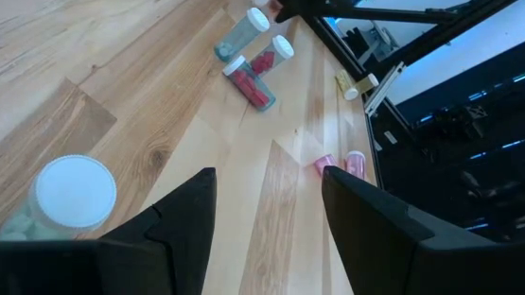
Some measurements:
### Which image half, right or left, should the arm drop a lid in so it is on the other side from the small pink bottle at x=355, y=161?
Left

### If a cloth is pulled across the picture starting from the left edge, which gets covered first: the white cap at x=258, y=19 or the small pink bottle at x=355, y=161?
The white cap

